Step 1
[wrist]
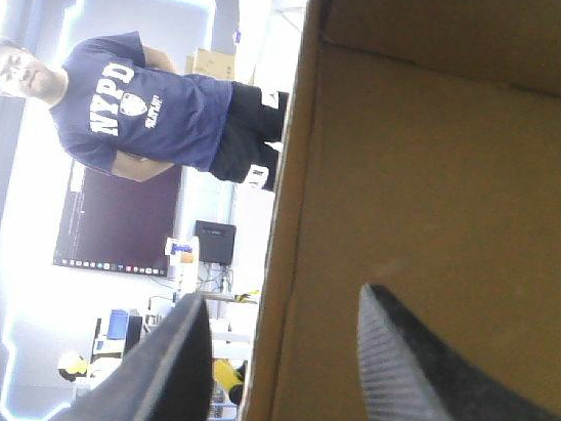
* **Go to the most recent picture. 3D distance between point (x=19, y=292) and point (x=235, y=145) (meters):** 4.59
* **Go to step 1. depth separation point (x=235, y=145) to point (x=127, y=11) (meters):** 3.58
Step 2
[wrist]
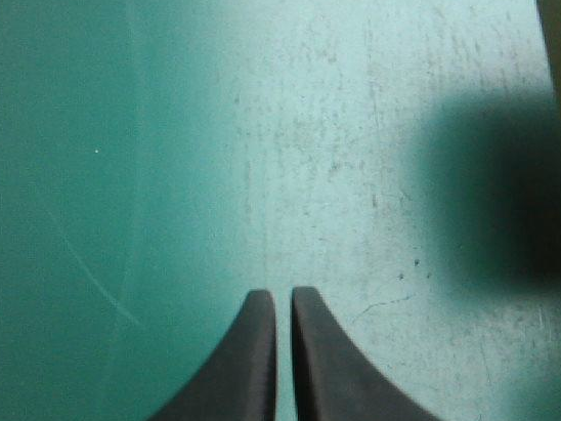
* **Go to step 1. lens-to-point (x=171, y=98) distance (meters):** 1.93
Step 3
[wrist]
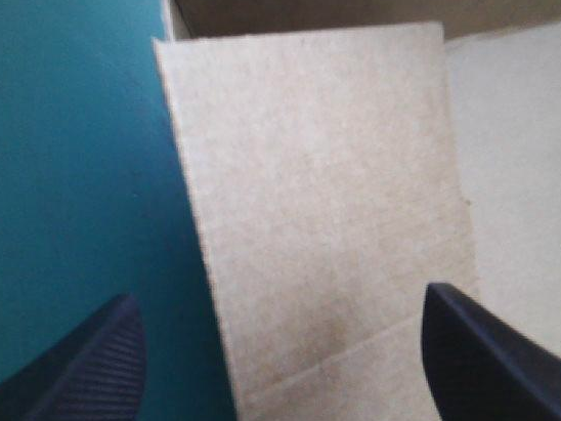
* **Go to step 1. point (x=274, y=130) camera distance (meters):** 2.11
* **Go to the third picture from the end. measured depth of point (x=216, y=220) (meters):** 6.21
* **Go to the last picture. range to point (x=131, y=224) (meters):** 0.24
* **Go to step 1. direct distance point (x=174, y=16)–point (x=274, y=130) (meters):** 4.23
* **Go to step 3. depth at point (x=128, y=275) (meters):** 0.24
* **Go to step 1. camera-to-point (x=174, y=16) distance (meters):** 5.72
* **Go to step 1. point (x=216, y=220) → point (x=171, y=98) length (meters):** 4.33
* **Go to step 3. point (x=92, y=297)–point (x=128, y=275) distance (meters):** 0.02
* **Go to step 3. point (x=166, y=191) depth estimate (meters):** 0.23
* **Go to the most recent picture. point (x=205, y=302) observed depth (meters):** 0.24
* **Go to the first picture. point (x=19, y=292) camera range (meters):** 5.57
